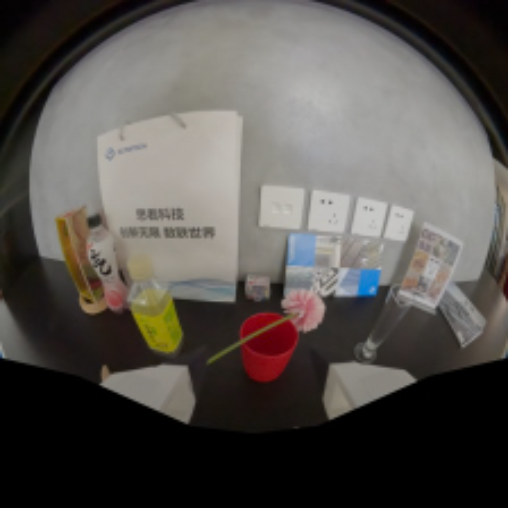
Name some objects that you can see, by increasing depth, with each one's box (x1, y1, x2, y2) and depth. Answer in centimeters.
1. clear glass vase: [354, 283, 410, 363]; 21.3 cm
2. yellow drink bottle: [127, 256, 184, 356]; 21.8 cm
3. pink flower: [281, 290, 327, 333]; 25.9 cm
4. white pink bottle: [86, 213, 127, 313]; 26.5 cm
5. white paper bag: [98, 111, 243, 302]; 27.2 cm
6. red cup: [240, 313, 299, 383]; 30.1 cm
7. white wall socket: [352, 197, 388, 238]; 38.1 cm
8. white wall socket: [308, 190, 352, 234]; 38.1 cm
9. white wall socket: [259, 186, 304, 229]; 38.1 cm
10. white wall socket: [383, 204, 413, 243]; 38.9 cm
11. small white box: [245, 274, 270, 302]; 42.0 cm

